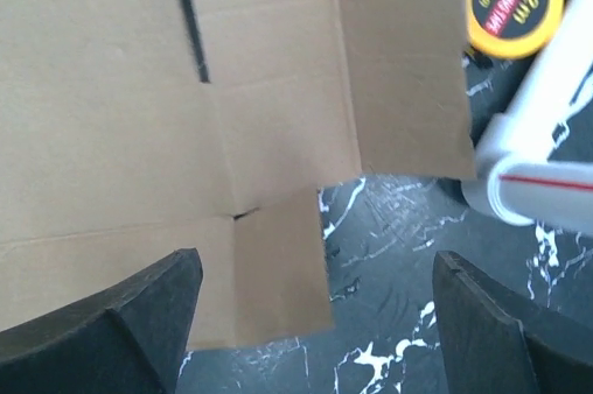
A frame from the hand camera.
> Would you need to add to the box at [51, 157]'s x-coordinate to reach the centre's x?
Yes.
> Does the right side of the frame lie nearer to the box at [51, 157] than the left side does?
No.
